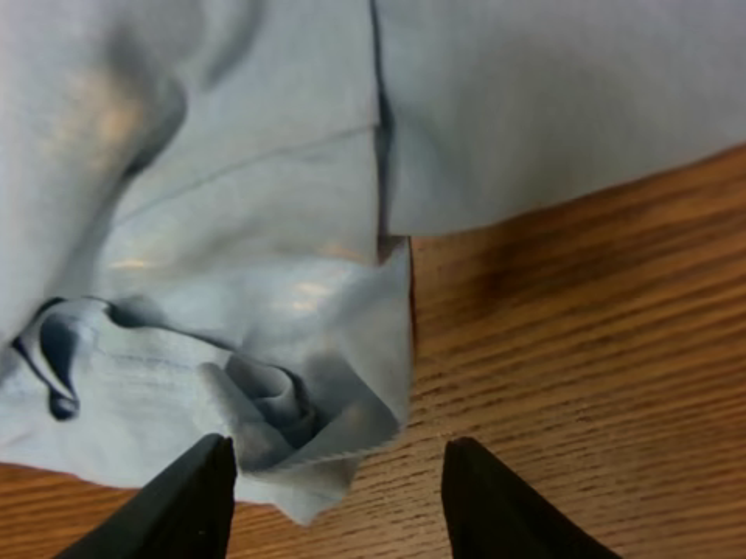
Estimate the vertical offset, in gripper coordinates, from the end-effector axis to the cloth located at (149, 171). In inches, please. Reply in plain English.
The TCP, moving up or down in the end effector's frame to center on the cloth located at (149, 171), needs to go 1.8 inches up.
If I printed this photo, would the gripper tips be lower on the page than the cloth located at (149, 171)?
Yes.
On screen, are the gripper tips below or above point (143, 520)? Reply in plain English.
In the frame, the gripper tips are above point (143, 520).
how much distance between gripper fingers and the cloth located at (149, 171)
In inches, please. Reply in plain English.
From the end effector fingertips to the cloth it is 2.9 inches.
